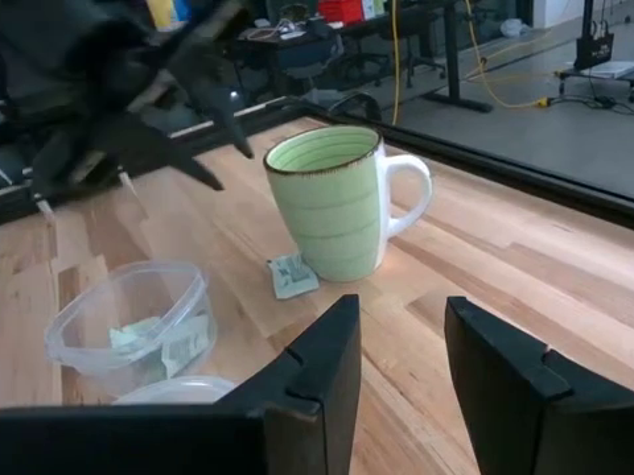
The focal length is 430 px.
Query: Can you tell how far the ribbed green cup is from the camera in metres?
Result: 0.287 metres
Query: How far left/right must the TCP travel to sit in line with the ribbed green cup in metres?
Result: left by 0.037 metres
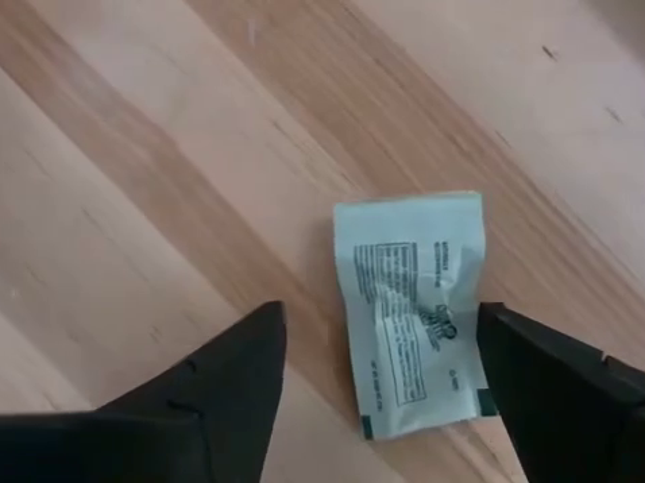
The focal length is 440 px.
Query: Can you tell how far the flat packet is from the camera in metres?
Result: 0.098 metres
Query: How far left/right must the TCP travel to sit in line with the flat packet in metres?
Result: right by 0.005 metres
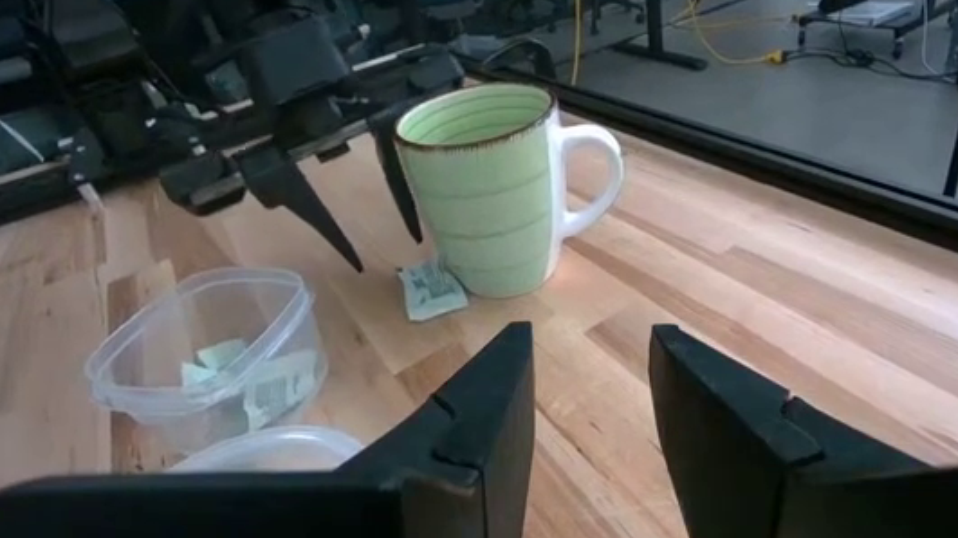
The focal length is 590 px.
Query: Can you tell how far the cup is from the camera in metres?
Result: 0.285 metres
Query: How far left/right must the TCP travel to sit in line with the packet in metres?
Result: left by 0.080 metres
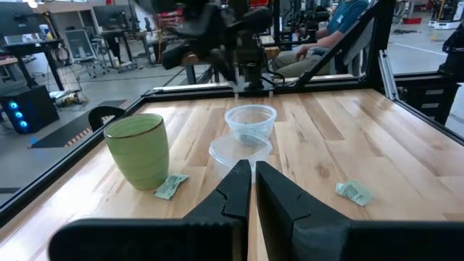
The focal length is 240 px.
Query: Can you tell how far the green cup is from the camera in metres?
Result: 0.346 metres
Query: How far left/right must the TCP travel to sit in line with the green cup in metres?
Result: left by 0.152 metres
